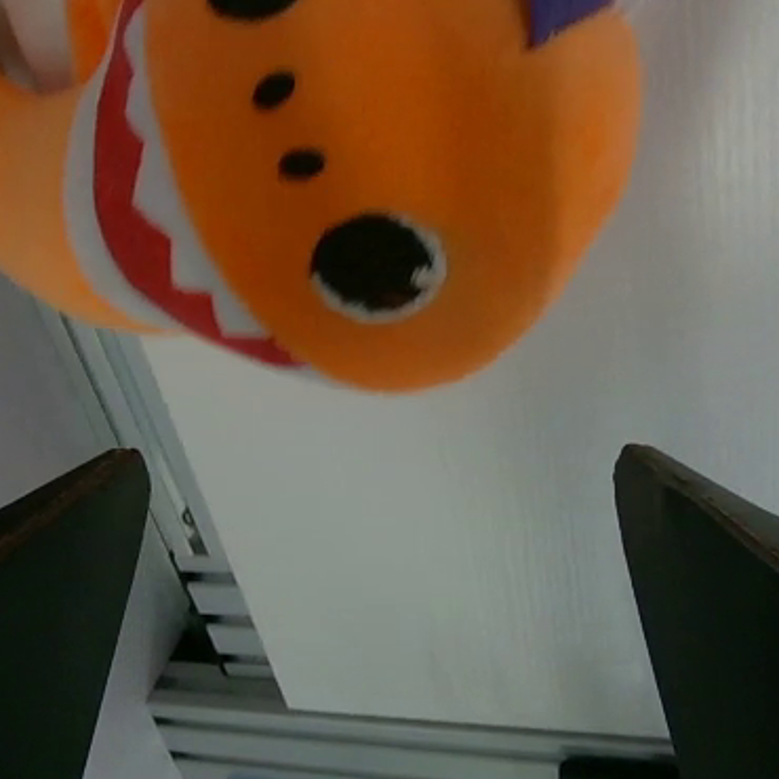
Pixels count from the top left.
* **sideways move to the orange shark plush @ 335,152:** left by 0.7 cm
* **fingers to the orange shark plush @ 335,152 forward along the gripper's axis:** 3.2 cm
